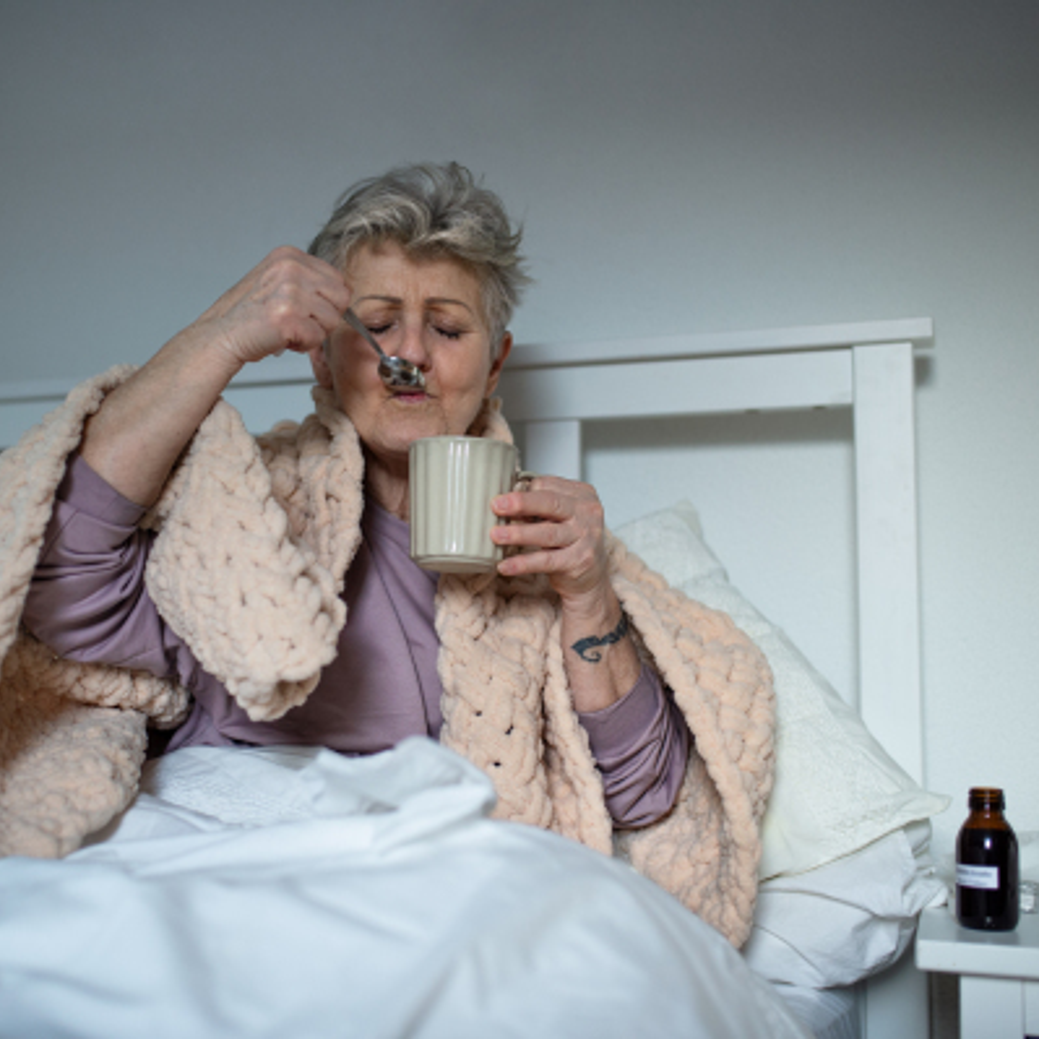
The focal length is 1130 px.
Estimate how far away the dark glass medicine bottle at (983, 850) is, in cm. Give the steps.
Edge pixels: (987, 787), (987, 930)
Actual span ≈ 12.9 cm
Span in pixels = 930 - 787 = 143 px
Distance from the camera = focal length · actual span / span in pixels = 1130 · 12.9 / 143 = 101.9 cm
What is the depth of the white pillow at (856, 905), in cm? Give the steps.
Edge pixels: (745, 958), (941, 880)
Actual span ≈ 19.4 cm
Span in pixels = √((941 - 745)² + (958 - 880)²) = 211 px
Distance from the camera = focal length · actual span / span in pixels = 1130 · 19.4 / 211 = 103.9 cm
